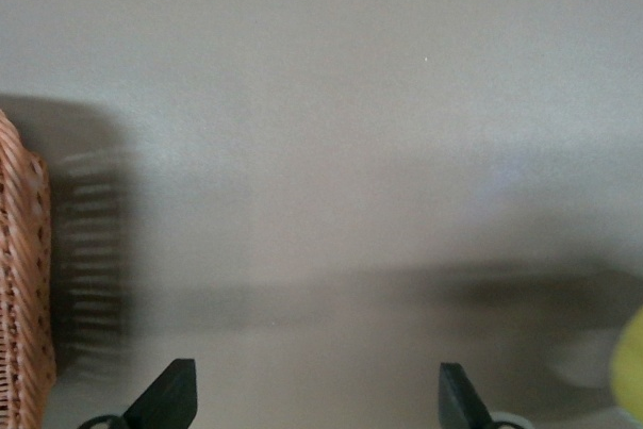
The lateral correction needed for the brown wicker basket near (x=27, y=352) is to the left.
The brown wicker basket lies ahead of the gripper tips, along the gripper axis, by 2.5 in.
